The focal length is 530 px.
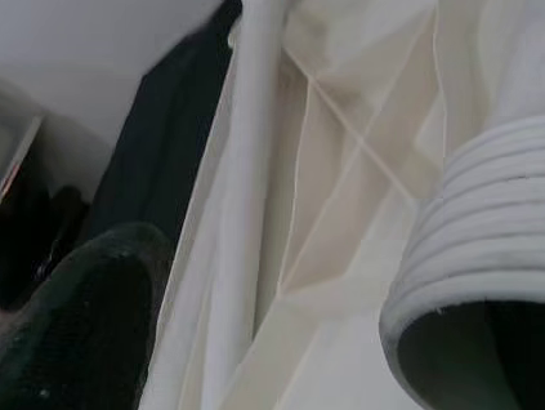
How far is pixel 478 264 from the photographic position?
7.9 centimetres

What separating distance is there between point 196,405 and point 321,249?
0.391 feet

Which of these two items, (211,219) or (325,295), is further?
(211,219)

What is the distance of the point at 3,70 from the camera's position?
3.013 ft

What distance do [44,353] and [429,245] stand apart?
0.200 feet

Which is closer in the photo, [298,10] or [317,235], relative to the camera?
[317,235]

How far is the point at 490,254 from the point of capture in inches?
3.11

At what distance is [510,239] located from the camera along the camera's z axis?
0.078m

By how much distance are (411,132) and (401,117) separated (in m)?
0.013

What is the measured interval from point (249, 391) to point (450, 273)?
0.813 feet

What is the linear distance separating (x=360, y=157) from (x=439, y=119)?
51 millimetres

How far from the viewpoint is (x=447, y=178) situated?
9.6 centimetres

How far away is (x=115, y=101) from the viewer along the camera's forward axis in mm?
950

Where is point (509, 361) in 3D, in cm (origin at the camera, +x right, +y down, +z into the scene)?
(3.9, 2.6, 8.8)

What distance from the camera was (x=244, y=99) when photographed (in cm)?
41.0

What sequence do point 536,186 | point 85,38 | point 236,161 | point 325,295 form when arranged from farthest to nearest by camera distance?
point 85,38 > point 236,161 > point 325,295 > point 536,186

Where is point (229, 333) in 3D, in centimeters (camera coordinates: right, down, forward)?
(-2.6, 7.8, 32.5)

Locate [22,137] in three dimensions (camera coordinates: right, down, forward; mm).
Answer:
(-455, -124, 953)

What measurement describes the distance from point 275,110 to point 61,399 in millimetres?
363

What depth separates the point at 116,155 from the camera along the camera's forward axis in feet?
2.582

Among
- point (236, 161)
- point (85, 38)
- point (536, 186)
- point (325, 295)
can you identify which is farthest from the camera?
point (85, 38)

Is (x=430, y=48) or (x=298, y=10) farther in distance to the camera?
(x=298, y=10)

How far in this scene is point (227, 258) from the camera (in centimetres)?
34.9
